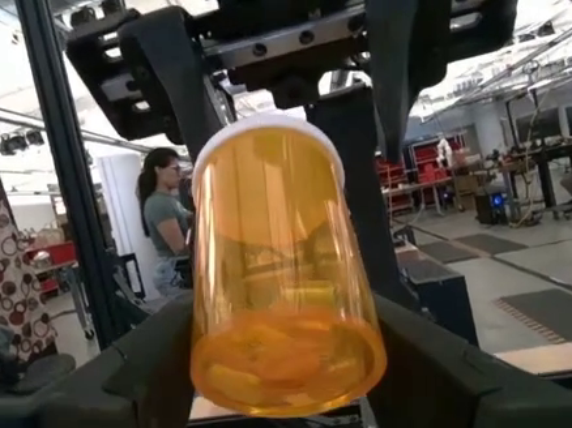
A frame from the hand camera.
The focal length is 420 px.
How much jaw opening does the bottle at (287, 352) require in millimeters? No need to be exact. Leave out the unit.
39

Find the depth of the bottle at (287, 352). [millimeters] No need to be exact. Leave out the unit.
86

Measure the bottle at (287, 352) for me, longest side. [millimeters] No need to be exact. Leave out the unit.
77

